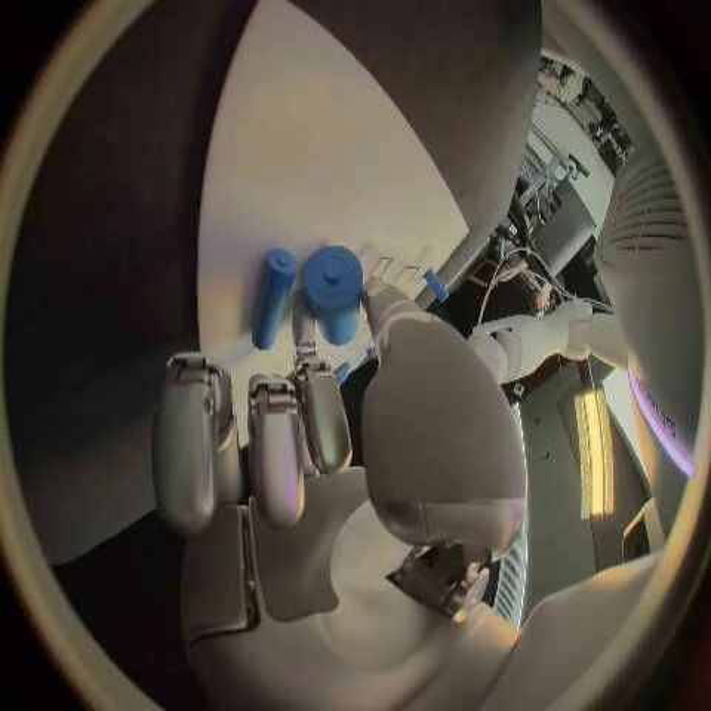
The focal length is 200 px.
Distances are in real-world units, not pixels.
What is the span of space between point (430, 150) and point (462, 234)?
0.244 m

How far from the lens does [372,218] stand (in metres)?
0.118

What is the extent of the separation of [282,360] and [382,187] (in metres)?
0.139

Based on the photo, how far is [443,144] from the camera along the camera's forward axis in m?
0.099

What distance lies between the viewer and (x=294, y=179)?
66 mm

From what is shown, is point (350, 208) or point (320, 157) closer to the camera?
point (320, 157)

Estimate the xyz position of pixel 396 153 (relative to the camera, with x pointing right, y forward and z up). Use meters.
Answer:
(0.025, 0.086, 0.088)

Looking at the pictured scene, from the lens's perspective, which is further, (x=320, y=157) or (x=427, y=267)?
(x=427, y=267)

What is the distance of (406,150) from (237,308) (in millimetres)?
117

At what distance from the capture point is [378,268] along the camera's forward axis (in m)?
0.143

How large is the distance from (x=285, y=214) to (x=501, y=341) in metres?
0.437

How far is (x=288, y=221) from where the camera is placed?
0.261 feet

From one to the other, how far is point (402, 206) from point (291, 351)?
0.442 ft

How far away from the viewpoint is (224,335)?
0.101 m

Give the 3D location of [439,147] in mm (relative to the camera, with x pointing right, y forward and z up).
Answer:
(59, 100, 112)

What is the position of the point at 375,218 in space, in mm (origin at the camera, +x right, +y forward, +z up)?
(16, 120, 72)

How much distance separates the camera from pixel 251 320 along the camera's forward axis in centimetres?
11.0

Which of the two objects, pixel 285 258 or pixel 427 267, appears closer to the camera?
pixel 285 258

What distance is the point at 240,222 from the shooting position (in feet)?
0.210

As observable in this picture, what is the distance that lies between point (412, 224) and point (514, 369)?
14.32 inches

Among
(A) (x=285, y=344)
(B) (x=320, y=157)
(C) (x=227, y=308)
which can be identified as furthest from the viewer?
(A) (x=285, y=344)

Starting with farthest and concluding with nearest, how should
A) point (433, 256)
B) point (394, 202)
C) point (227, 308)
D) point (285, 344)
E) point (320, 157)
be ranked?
point (433, 256) > point (285, 344) > point (394, 202) > point (227, 308) > point (320, 157)

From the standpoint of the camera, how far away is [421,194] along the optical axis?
0.428 feet
